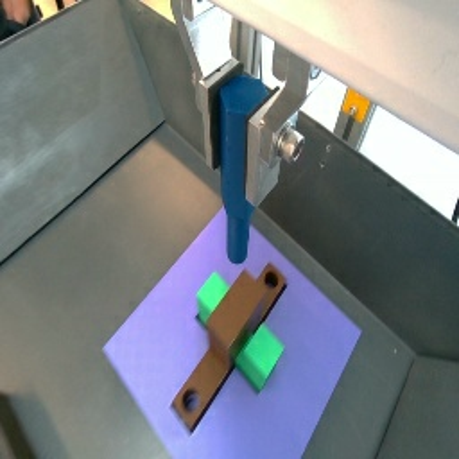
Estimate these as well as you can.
Prompt: I'd like the distance from the camera to the block near [259, 357].
Response: 284 millimeters

Prompt: I need the length of the block near [259, 357].
Response: 54 millimeters

